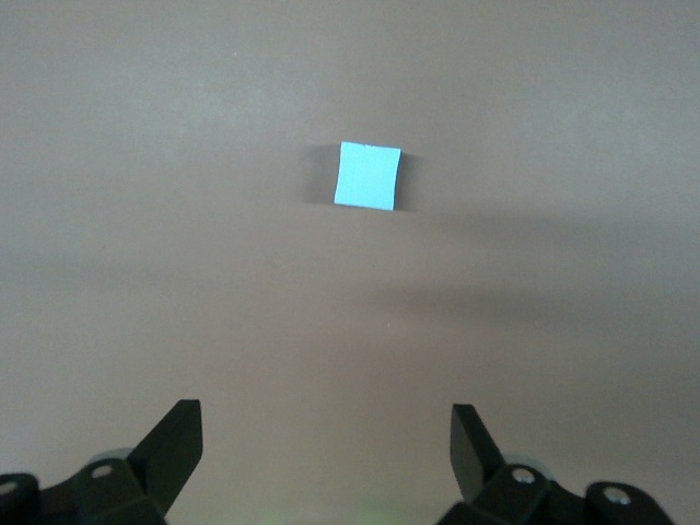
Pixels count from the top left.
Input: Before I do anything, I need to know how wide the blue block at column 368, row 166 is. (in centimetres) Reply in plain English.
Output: The width of the blue block at column 368, row 166 is 5.5 centimetres.
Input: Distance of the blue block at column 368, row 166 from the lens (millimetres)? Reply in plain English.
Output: From the viewpoint of this photo, the blue block at column 368, row 166 is 419 millimetres away.
